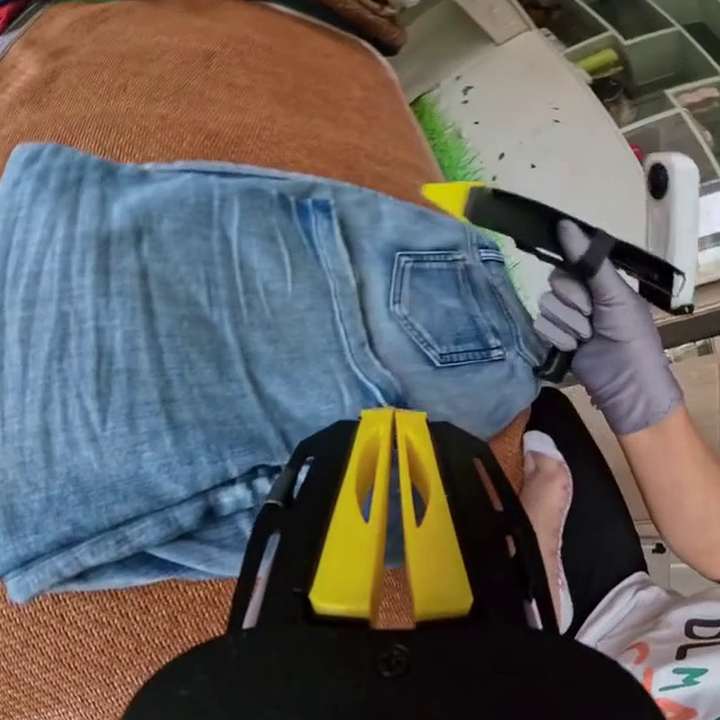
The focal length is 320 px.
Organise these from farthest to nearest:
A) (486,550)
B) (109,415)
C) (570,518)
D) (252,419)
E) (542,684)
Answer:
(570,518) > (252,419) > (109,415) > (486,550) > (542,684)

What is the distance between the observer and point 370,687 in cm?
3.5

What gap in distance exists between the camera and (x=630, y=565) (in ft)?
0.99

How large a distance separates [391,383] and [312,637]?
0.830 feet

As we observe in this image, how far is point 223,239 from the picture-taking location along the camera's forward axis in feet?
0.82

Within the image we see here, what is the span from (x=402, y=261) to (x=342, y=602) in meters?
0.37

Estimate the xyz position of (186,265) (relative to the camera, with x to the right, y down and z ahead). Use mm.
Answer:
(-131, -73, 225)

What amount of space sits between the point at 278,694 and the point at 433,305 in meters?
0.39

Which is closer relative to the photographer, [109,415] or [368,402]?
[109,415]

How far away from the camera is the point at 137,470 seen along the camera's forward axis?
163mm

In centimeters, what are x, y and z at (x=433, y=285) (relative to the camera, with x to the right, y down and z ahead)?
(8.9, -9.4, 39.6)

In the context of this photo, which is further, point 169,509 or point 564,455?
point 564,455

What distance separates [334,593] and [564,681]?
49 millimetres

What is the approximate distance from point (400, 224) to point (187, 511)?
1.226ft

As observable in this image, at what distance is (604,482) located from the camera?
0.38m

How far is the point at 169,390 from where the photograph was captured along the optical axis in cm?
19.1

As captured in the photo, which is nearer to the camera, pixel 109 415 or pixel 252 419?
pixel 109 415

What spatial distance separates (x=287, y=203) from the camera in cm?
30.6

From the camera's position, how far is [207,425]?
0.653 ft

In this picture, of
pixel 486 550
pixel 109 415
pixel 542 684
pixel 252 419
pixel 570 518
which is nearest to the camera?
pixel 542 684

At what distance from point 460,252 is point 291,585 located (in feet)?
1.50

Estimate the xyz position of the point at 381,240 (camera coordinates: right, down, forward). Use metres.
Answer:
(0.023, -0.140, 0.371)

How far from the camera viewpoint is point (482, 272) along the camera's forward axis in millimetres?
449
